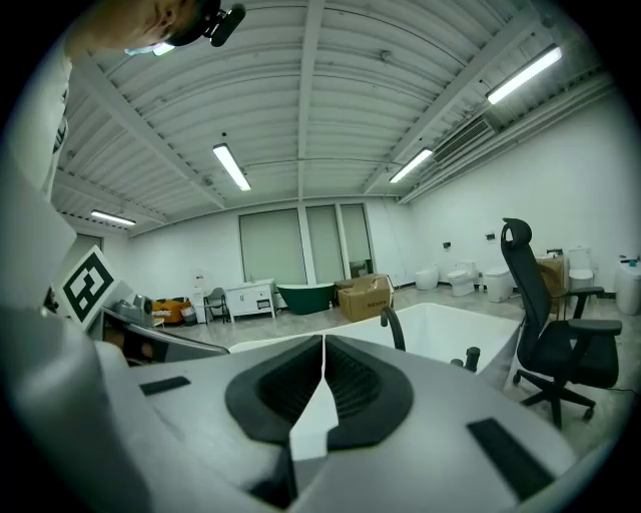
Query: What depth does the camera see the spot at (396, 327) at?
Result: That's 0.32 m.
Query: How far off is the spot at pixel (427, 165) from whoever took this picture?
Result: That's 2.84 m.
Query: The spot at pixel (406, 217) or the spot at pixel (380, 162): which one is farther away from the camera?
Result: It would be the spot at pixel (406, 217).
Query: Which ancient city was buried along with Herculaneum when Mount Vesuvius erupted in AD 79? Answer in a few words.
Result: Pompeii
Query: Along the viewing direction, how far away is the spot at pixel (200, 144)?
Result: Estimated at 1.55 m.
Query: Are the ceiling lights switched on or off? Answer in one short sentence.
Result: The ceiling lights are switched on.
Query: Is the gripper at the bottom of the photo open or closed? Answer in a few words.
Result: Closed, or very nearly so.
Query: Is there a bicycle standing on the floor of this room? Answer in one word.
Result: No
